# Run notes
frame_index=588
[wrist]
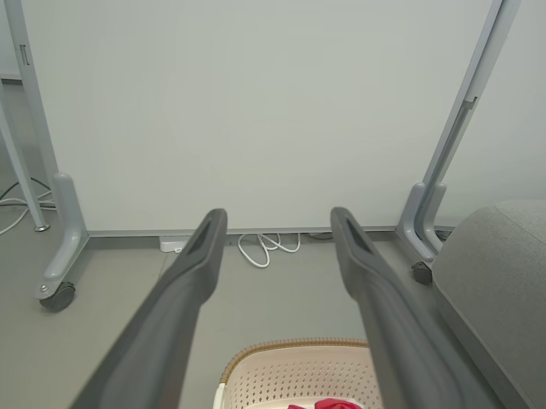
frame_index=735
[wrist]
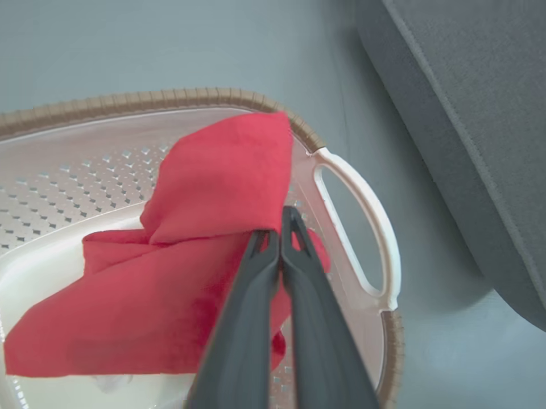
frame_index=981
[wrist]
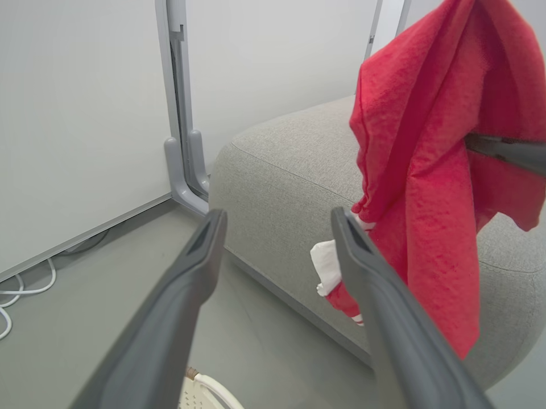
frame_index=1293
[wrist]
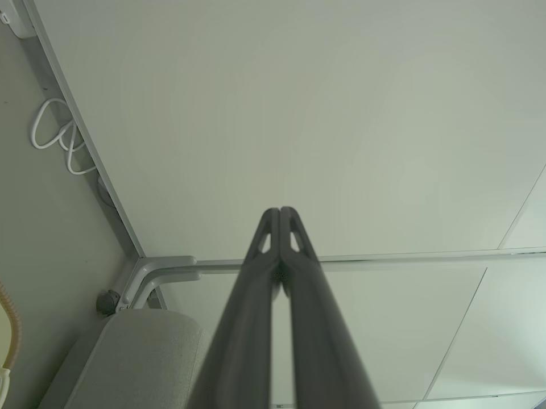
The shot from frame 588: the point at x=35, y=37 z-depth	50.3 centimetres
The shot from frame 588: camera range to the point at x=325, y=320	66.4 centimetres
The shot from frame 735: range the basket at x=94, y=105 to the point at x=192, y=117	5.5 centimetres
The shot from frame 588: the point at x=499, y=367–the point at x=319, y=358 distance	32.7 centimetres
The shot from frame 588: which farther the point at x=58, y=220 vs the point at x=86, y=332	The point at x=58, y=220
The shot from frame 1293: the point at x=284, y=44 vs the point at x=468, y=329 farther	The point at x=468, y=329
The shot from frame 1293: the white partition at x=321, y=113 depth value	63.3 centimetres
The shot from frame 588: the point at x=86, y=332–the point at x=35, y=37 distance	58.6 centimetres
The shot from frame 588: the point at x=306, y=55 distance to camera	58.7 centimetres
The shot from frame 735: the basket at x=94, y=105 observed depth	15.3 centimetres
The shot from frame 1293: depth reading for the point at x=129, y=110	64.0 centimetres
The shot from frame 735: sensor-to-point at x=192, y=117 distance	18.5 centimetres
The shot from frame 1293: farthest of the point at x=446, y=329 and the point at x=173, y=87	The point at x=446, y=329
